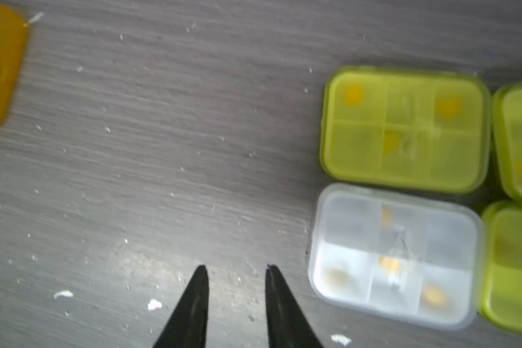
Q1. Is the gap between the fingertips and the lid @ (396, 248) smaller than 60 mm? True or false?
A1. False.

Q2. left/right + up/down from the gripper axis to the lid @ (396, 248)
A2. 90 mm right, then 26 mm down.

